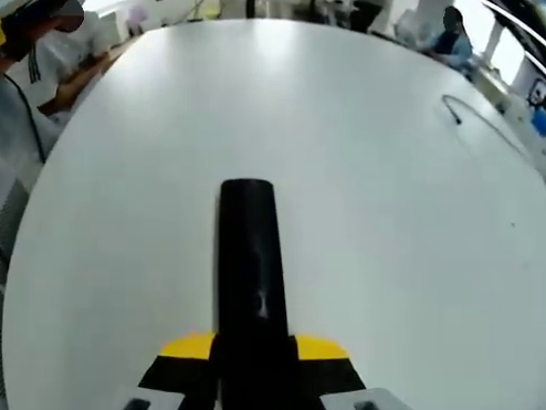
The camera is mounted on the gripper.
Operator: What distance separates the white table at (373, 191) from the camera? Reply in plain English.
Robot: The white table at (373, 191) appears at a camera distance of 18.8 cm.
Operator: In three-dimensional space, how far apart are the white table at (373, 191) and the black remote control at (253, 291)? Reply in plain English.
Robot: The Euclidean distance from the white table at (373, 191) to the black remote control at (253, 291) measures 13.4 cm.
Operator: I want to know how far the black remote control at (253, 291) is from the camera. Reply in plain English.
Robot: The photo places the black remote control at (253, 291) at a depth of 11.4 cm.
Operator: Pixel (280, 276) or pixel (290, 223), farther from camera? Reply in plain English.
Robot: Checking pixel (280, 276) against pixel (290, 223), the farther from the camera turns out to be pixel (290, 223).
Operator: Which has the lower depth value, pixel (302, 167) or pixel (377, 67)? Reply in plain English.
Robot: In the depth comparison of pixel (302, 167) and pixel (377, 67), the closer one is pixel (302, 167).
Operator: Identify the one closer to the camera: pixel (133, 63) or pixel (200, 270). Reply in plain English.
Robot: Between pixel (200, 270) and pixel (133, 63), the nearer to the camera turns out to be pixel (200, 270).
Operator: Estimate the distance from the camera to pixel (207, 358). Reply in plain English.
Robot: In camera coordinates, pixel (207, 358) has a depth of 7.6 cm.
